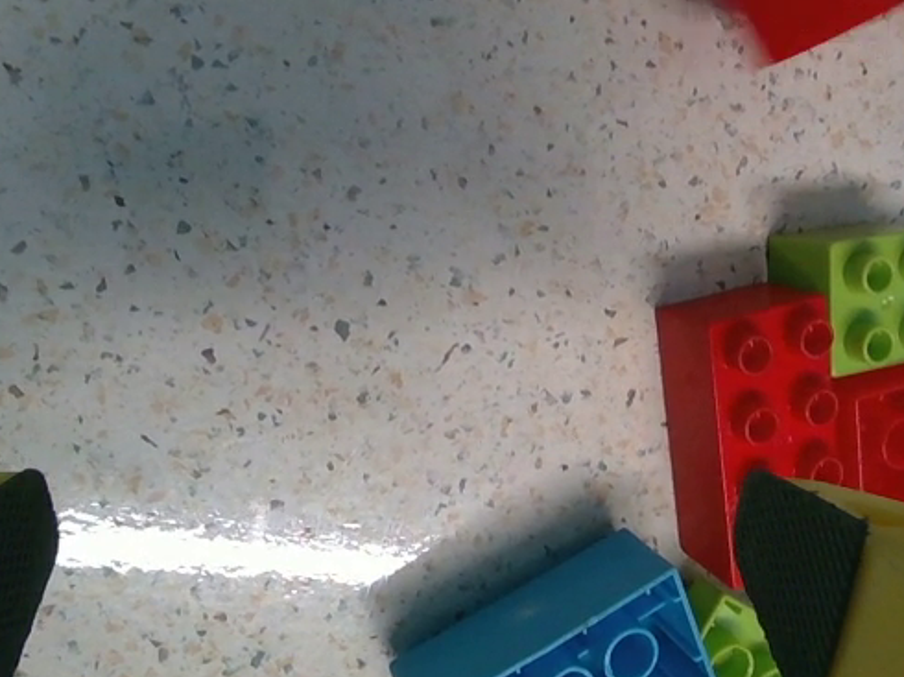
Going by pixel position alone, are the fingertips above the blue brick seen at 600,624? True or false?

true

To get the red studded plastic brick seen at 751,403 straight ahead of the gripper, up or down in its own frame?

down

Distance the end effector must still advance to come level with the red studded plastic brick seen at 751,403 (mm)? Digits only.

58

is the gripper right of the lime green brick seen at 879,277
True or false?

false

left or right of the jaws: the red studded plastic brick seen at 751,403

right

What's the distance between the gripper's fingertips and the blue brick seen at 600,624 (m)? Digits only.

0.090

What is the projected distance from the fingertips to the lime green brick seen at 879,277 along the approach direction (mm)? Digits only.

76

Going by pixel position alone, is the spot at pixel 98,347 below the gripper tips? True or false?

false

